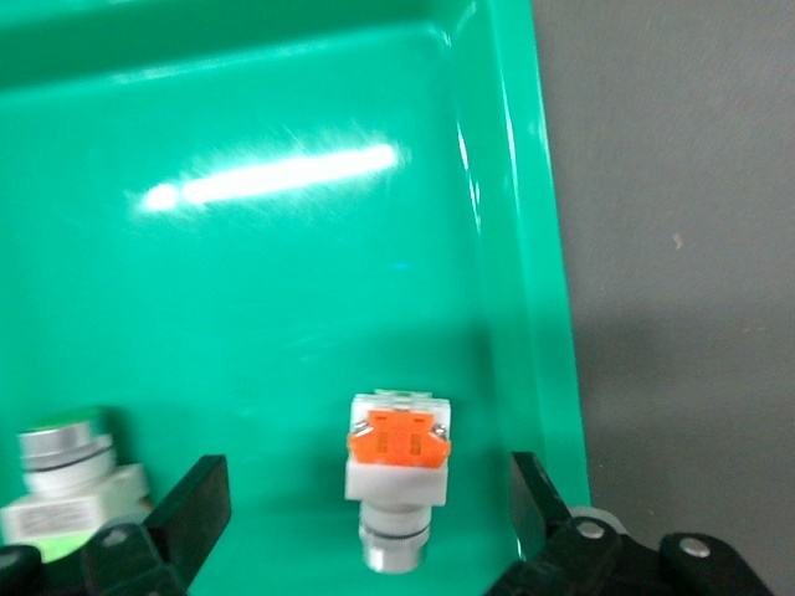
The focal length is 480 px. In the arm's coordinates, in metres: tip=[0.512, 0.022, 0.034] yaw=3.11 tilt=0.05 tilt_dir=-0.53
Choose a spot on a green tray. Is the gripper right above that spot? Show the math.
Green tray: at (343, 232)
Going straight down, the gripper lands at: (373, 474)
Error right in the image ≈ -0.013 m
Error up in the image ≈ 0.089 m
Image right, in the arm's axes = (cos(yaw), sin(yaw)) = (cos(3.11), sin(3.11)) = (-1.000, 0.032)
Image up, in the arm's axes = (-sin(yaw), cos(yaw)) = (-0.032, -1.000)
Move = error right × image right + error up × image up = -0.013 × (-1.000, 0.032) + 0.089 × (-0.032, -1.000) = (0.010, -0.089) m
Target = tip + move = (0.512, 0.022) + (0.010, -0.089) = (0.522, -0.067) m
Distance to move = √(0.010² + (-0.089)²) = 0.090 m
Lined up (within 0.02 m)? 0.090 ≥ 0.02, so no
